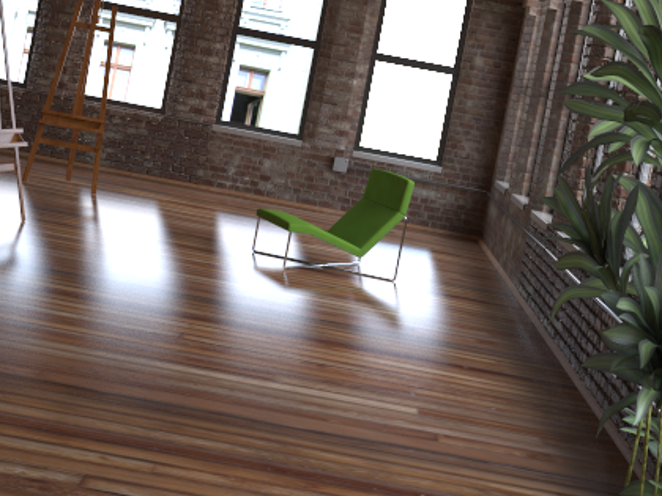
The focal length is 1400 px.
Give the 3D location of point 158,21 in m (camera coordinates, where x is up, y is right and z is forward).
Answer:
(2.39, -1.82, 14.62)

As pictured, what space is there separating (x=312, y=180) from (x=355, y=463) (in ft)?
30.0

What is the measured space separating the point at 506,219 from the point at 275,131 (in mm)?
3131

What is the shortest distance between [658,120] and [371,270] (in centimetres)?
736

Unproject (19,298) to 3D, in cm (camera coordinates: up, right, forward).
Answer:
(-26, -166, 759)

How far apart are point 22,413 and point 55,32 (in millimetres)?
9581

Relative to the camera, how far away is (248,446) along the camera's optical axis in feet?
18.4

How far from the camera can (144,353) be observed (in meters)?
6.86

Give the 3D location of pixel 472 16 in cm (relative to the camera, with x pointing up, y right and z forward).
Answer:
(243, 148, 1446)

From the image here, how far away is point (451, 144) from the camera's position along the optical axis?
14.6 metres

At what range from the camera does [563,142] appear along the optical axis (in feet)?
36.3

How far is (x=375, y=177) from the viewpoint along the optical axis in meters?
11.0

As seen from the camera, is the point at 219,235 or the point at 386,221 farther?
the point at 219,235

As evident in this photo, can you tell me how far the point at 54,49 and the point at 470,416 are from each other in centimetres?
897

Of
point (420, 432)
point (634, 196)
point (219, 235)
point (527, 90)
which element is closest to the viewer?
point (634, 196)

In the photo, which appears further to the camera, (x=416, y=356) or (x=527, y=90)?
(x=527, y=90)

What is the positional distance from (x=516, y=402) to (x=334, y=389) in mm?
1048

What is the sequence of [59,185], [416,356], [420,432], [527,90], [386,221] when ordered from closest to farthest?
[420,432] < [416,356] < [386,221] < [59,185] < [527,90]

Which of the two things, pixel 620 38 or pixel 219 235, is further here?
pixel 219 235

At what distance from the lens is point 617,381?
7.08 metres

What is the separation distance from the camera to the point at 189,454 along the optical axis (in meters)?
5.38

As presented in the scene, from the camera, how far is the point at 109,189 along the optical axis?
13.1 meters

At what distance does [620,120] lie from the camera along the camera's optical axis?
382 cm
